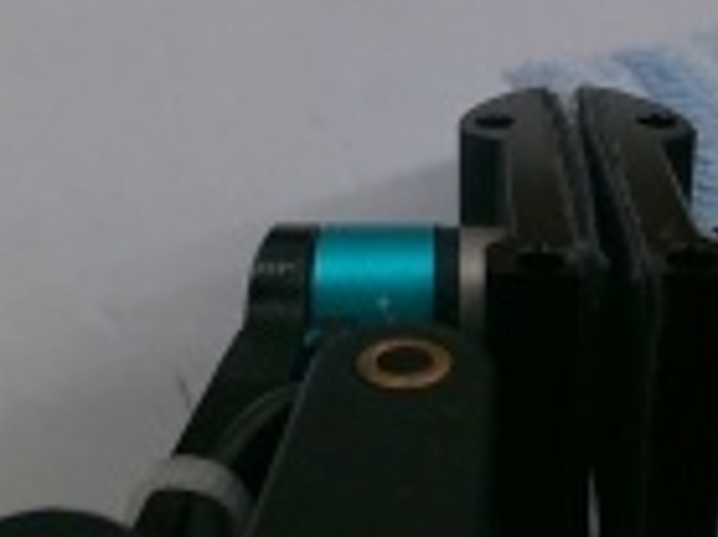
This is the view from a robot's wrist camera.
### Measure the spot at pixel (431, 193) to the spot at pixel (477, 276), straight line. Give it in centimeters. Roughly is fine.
7 cm

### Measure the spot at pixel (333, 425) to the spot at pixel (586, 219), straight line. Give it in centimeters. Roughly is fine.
3 cm

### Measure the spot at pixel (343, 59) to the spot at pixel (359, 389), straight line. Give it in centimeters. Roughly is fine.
10 cm

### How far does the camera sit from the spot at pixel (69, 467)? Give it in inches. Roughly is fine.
5 in

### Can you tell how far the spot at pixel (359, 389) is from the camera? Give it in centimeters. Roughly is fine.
7 cm

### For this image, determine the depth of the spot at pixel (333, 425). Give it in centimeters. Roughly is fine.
7 cm

